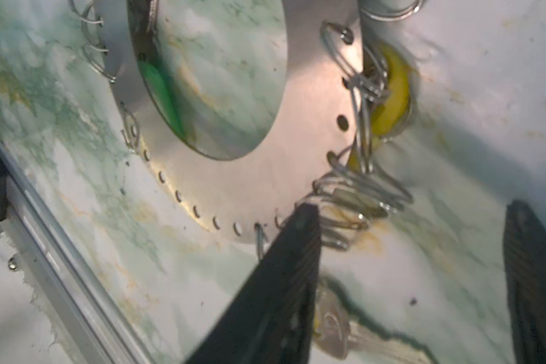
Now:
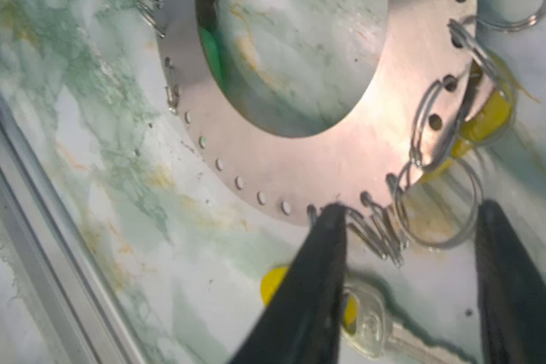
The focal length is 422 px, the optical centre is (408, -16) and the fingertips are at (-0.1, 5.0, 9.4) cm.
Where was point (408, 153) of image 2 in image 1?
[326, 157]
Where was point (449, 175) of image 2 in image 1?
[365, 172]
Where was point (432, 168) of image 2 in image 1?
[349, 169]
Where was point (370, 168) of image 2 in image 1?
[298, 177]
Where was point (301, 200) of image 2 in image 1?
[248, 219]
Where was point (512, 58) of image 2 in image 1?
[402, 44]
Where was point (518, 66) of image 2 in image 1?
[408, 50]
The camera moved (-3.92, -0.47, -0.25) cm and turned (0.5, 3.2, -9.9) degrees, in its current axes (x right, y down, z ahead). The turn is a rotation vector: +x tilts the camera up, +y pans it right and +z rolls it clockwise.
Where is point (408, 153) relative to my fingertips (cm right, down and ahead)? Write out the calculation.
Same point in image 1: (326, 157)
Lens distortion: small
Without the rotation = (326, 157) rotated by (-0.5, -3.2, 9.9) degrees = (271, 145)
Parallax in x = 271 − 408 = -137 px
Pixels from centre = 271 − 408 = -137 px
Depth = (focal length × move right − pixels from centre × move ahead) / parallax = (422 × (-3.92) − (-137) × (-0.25)) / (-137) = (-1654.24 − 34.25) / (-137) = -1688.49 / (-137) = 12.3 cm
Right of the camera ≈ 0.0 cm
Down from the camera ≈ 4.6 cm
From the fingertips = (right, down, depth) − fingertips = (0.0, 4.6, 12.3) − (-0.1, 5.0, 9.4) = (0.1, -0.4, 2.9) cm
Between the fingers? no
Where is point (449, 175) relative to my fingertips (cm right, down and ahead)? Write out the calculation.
Same point in image 1: (365, 172)
Lens distortion: small
Without the rotation = (365, 172) rotated by (-0.5, -3.2, 9.9) degrees = (308, 166)
Parallax in x = 308 − 449 = -141 px
Pixels from centre = 308 − 408 = -100 px
Depth = (focal length × move right − pixels from centre × move ahead) / parallax = (422 × (-3.92) − (-100) × (-0.25)) / (-141) = (-1654.24 − 25) / (-141) = -1679.24 / (-141) = 11.9 cm
Right of the camera ≈ 1.1 cm
Down from the camera ≈ 5.0 cm
From the fingertips = (right, down, depth) − fingertips = (1.1, 5.0, 11.9) − (-0.1, 5.0, 9.4) = (1.2, 0.0, 2.5) cm
Between the fingers? no
